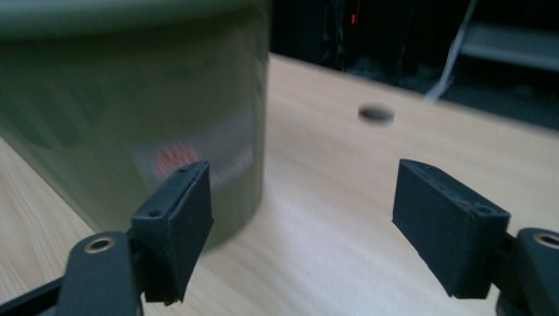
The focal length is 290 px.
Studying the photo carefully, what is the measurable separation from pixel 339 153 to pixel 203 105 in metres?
0.216

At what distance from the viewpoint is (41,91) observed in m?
0.118

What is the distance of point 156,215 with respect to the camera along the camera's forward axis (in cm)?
6.4

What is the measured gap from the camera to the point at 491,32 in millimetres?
1532

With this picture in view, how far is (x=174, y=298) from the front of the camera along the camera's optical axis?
0.222 ft

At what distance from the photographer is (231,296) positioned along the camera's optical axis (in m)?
0.211

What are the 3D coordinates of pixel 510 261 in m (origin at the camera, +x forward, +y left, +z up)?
(0.060, -0.049, -0.022)

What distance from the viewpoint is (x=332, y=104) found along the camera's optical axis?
16.74 inches

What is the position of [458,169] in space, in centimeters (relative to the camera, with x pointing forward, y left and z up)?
(31.0, -19.5, -1.2)

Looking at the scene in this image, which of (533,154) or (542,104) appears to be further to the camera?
(542,104)

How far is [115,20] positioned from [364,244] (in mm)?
227

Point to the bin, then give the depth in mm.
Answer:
[132, 99], 131 mm

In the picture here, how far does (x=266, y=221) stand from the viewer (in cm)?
26.2

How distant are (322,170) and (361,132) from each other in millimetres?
93

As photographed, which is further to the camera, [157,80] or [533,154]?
[533,154]

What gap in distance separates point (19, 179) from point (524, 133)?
1.976 feet

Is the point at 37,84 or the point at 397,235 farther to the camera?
the point at 397,235

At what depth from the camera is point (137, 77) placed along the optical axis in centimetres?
12.5
